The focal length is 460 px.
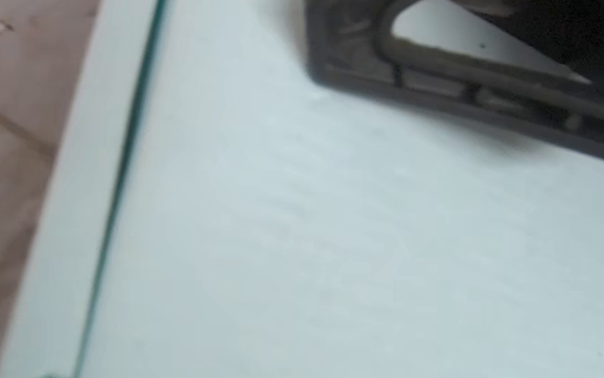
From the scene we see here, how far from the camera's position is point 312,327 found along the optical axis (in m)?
0.080

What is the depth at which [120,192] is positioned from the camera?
7.0cm

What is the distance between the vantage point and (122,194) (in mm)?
69

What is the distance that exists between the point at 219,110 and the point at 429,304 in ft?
0.181

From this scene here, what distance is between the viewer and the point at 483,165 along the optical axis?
0.117 m

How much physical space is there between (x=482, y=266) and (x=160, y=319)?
7.3cm

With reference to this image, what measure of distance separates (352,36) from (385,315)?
50 millimetres

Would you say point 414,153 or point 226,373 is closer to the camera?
point 226,373

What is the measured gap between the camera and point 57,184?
65 millimetres

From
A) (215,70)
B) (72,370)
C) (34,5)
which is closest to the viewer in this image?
(72,370)

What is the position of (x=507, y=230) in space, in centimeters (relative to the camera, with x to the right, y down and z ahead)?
(4.7, 1.0, 11.5)

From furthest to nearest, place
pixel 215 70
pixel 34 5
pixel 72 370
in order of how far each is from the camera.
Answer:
pixel 34 5
pixel 215 70
pixel 72 370

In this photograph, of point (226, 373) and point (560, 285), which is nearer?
point (226, 373)

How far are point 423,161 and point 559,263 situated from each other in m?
0.045

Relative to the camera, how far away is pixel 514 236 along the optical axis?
0.115 meters

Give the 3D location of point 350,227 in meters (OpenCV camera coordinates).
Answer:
(0.009, 0.008, 0.091)

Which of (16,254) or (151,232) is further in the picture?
(16,254)

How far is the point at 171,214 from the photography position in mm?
73

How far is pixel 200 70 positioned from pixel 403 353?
0.204ft

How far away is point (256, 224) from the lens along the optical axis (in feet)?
0.264

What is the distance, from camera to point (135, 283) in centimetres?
6.6

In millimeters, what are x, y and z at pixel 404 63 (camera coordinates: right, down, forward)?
(19, -22, 93)
